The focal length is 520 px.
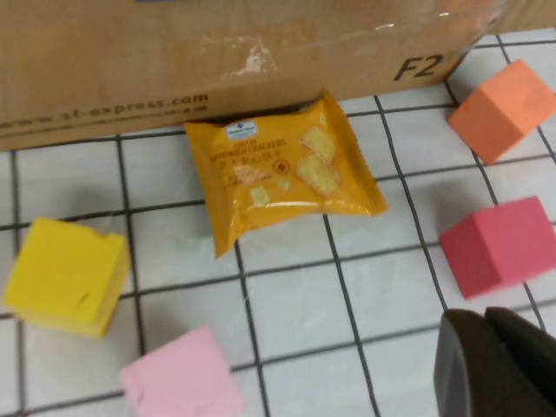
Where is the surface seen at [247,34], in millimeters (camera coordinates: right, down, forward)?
(-11, -73, 210)

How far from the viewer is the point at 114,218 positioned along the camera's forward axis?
244mm

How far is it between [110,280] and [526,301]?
0.199 metres

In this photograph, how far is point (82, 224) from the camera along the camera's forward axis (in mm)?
241

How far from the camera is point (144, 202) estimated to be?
0.819ft

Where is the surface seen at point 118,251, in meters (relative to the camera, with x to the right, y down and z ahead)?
(-0.060, 0.014, 0.203)

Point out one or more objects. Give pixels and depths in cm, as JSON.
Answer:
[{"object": "yellow block", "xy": [65, 274], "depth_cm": 19.6}, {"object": "pink block", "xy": [183, 386], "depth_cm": 18.7}]

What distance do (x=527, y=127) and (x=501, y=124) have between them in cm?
1.2

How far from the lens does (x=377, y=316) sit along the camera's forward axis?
248 mm

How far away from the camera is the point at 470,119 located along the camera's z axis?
28.4 cm

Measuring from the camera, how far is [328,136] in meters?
0.259

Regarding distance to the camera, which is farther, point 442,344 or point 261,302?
point 261,302

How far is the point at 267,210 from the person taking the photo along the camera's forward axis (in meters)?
0.235

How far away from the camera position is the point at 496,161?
29.5 cm

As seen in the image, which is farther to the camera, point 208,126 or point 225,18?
point 208,126

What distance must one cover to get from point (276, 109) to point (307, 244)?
0.075 m

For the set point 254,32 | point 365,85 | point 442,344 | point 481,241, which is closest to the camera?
point 442,344

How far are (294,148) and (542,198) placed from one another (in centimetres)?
14.5
